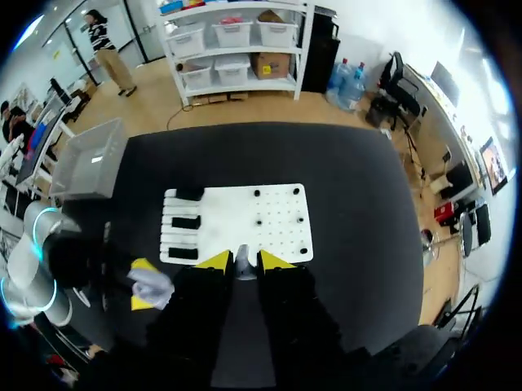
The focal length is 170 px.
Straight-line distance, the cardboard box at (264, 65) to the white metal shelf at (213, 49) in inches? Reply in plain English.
Measured point to point, the cardboard box at (264, 65) and the white metal shelf at (213, 49) are 20.2in apart.
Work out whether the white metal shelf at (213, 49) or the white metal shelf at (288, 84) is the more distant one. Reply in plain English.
Of the white metal shelf at (213, 49) and the white metal shelf at (288, 84), the one sitting further away is the white metal shelf at (288, 84).
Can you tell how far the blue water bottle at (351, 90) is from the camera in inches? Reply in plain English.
The blue water bottle at (351, 90) has a depth from the camera of 50.2in.
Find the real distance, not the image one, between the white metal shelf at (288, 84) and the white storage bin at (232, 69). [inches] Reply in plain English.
Measured in 3D, the distance from the white metal shelf at (288, 84) to the white storage bin at (232, 69) is 22.4in.
